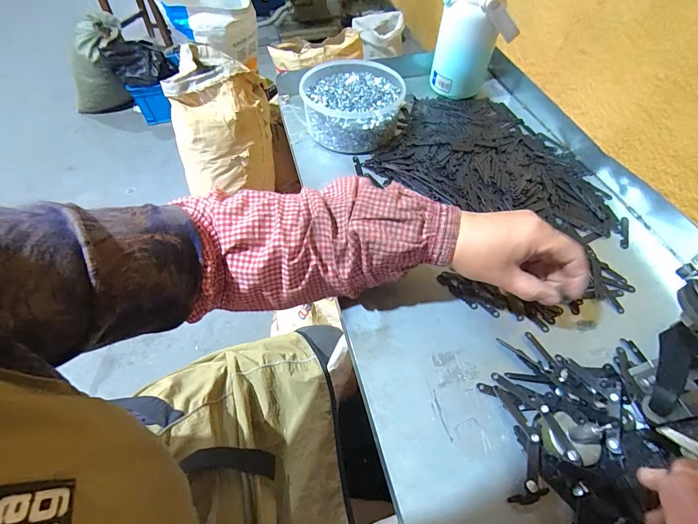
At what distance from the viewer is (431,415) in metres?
0.302

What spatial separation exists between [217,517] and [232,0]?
5.505 feet

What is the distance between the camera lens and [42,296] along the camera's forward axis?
19.2cm

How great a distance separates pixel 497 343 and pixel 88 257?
0.342 metres

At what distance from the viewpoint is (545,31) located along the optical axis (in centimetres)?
136.1

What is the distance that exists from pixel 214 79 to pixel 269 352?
891 millimetres

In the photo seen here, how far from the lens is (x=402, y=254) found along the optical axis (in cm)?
29.1

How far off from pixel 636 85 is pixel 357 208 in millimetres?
1304

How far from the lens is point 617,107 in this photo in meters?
1.151

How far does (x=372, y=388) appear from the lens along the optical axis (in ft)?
1.032

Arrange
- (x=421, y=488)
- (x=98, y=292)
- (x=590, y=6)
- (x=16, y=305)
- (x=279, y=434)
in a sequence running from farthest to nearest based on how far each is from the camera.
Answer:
(x=590, y=6) → (x=279, y=434) → (x=421, y=488) → (x=98, y=292) → (x=16, y=305)

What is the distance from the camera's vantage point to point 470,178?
1.471 ft

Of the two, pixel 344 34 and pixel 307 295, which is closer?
pixel 307 295

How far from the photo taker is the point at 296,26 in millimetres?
2442

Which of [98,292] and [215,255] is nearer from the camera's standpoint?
[98,292]

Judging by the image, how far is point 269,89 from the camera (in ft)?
4.838

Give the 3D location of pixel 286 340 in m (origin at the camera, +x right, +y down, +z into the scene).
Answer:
(-0.115, 0.144, 0.631)

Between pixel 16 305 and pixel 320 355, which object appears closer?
pixel 16 305

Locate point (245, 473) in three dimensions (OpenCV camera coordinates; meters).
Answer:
(-0.126, 0.256, 0.419)

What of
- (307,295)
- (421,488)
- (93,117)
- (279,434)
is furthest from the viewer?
(93,117)

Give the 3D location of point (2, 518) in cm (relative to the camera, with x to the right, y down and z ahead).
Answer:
(-15.3, 11.3, 15.4)

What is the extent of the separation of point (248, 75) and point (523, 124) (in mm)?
965

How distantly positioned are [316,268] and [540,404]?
229 millimetres
